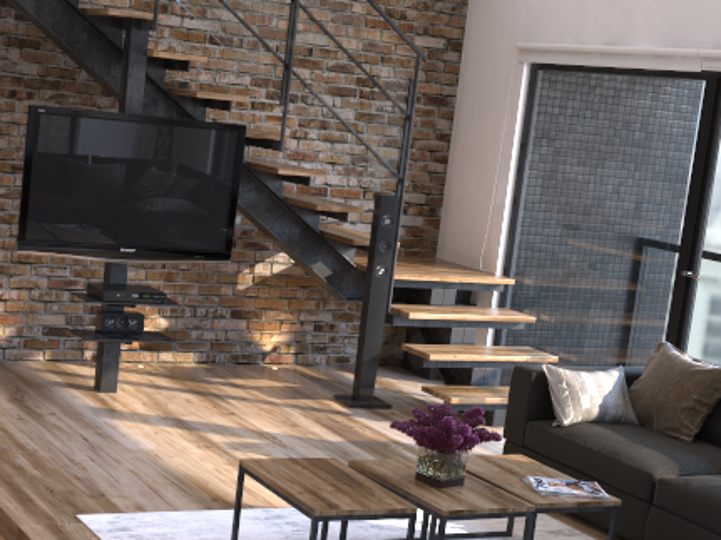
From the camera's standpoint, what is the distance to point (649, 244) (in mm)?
8148

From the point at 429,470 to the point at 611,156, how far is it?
11.5 feet

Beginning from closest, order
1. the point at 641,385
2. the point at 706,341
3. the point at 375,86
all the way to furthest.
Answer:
the point at 641,385 < the point at 706,341 < the point at 375,86

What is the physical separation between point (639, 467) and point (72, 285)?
12.6ft

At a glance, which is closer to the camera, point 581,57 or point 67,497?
point 67,497

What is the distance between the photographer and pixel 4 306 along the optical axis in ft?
27.8

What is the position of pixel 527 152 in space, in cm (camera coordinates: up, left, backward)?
(71, -101, -915)

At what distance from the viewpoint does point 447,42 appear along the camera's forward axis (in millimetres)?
9649

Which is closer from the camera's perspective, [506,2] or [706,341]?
[706,341]

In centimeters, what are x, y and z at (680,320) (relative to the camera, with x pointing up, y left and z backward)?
(-27, -167, -790)

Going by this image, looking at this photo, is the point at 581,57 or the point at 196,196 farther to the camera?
the point at 581,57

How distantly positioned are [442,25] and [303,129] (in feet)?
3.83

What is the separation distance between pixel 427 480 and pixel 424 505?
0.79ft

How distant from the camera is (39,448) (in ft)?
21.9

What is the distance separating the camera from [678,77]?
8.00 m

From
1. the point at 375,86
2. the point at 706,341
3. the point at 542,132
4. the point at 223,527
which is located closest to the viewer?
the point at 223,527

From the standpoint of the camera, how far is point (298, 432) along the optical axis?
762cm

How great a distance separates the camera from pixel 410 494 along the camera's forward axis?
17.4ft

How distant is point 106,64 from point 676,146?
309 centimetres

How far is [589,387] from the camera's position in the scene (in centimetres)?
683

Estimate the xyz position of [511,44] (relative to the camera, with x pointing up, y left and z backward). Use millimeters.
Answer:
(1375, -914, -9245)

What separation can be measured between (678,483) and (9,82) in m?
4.41

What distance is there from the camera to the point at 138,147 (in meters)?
7.72
